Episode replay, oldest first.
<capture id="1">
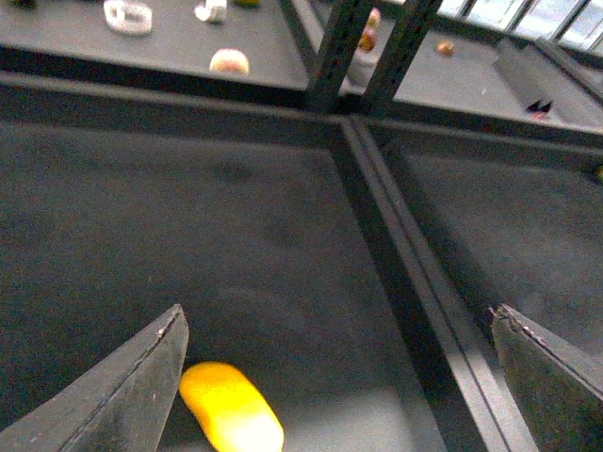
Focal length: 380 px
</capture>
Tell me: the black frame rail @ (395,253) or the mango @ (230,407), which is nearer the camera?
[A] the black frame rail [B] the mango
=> [B]
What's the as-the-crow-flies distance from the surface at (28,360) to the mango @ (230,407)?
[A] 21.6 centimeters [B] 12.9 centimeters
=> [A]
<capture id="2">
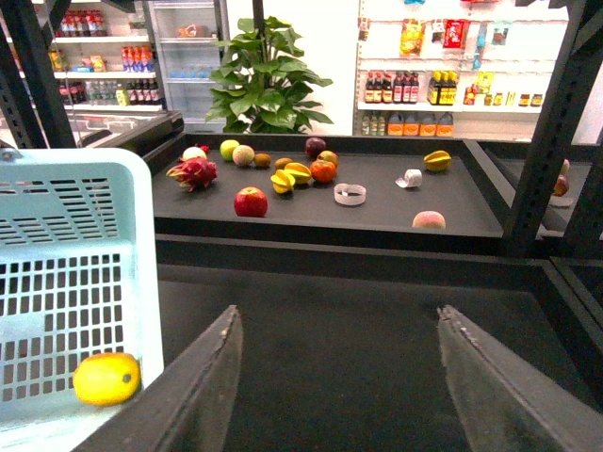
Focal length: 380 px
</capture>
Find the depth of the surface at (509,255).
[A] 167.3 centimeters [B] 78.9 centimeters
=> [B]
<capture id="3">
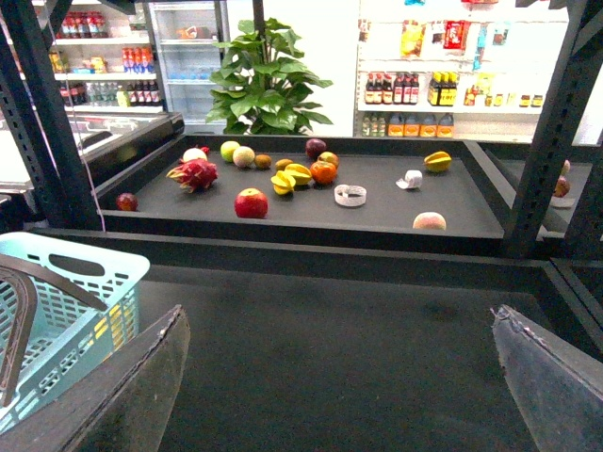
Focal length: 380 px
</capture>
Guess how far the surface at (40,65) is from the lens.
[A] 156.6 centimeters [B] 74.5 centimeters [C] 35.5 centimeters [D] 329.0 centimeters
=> [B]
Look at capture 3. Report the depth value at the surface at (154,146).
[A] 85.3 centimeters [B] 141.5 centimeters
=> [B]
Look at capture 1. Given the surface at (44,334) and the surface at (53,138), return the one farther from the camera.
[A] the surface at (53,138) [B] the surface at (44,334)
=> [A]
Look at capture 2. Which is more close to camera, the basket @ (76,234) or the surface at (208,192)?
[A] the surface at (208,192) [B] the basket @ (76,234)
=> [B]
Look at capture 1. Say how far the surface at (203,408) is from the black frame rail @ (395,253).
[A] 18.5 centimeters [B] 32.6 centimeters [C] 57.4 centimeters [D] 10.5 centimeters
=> [B]
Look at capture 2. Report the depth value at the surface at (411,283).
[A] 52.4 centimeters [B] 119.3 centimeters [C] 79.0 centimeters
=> [C]
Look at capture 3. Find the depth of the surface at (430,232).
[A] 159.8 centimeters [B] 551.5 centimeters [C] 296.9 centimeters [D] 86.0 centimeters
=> [D]
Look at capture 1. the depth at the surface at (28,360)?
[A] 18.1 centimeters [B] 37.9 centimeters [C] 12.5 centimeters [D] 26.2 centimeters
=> [B]
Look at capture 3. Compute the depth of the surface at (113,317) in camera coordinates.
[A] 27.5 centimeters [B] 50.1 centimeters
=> [B]
